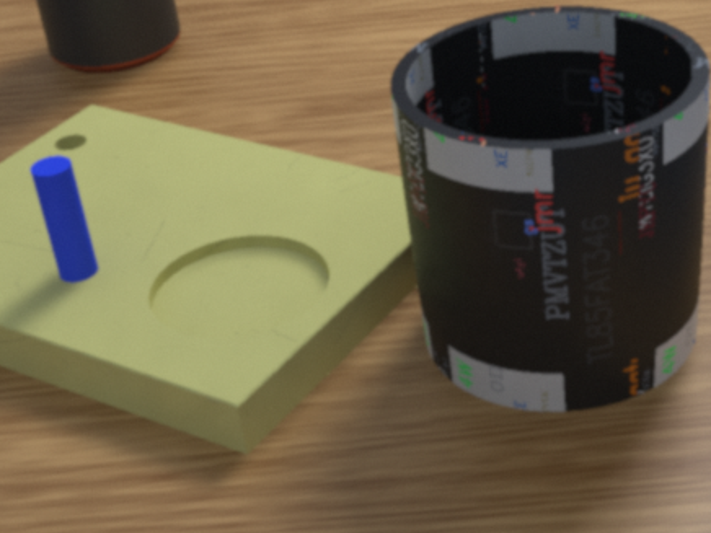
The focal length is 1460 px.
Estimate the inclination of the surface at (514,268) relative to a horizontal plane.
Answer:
89 degrees
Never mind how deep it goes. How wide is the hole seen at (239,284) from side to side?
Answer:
2.0 inches
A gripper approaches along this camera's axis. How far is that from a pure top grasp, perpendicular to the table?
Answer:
57 degrees
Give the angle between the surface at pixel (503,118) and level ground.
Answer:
89 degrees
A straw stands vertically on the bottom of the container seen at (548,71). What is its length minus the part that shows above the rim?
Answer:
2.8 inches
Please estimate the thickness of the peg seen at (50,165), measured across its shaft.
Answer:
0.4 inches
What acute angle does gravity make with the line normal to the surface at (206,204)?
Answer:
0 degrees
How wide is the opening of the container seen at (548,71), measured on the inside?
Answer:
2.8 inches
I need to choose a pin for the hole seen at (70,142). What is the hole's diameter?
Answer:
0.4 inches
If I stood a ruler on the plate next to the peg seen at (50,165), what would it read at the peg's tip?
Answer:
1.4 inches
